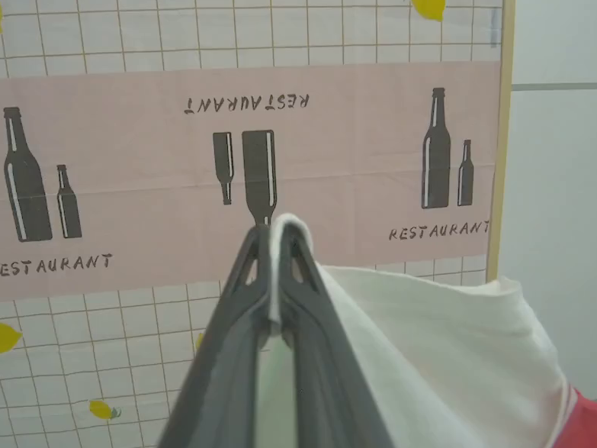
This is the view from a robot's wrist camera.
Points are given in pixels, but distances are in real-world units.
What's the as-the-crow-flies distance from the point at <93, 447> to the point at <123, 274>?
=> Going straight from the point at <93, 447> to the point at <123, 274> covers 30.1 centimetres.
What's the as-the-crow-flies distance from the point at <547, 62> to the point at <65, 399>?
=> Going straight from the point at <547, 62> to the point at <65, 399> covers 102.7 centimetres.
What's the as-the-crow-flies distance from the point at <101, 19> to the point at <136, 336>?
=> Going straight from the point at <101, 19> to the point at <136, 336> covers 43.2 centimetres.
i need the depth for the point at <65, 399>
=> Looking through the camera, the point at <65, 399> is about 53.0 centimetres away.
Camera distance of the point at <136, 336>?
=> The picture puts the point at <136, 336> at a depth of 53.1 centimetres.
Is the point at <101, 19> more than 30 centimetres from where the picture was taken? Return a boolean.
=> True
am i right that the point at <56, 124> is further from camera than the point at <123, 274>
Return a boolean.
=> False
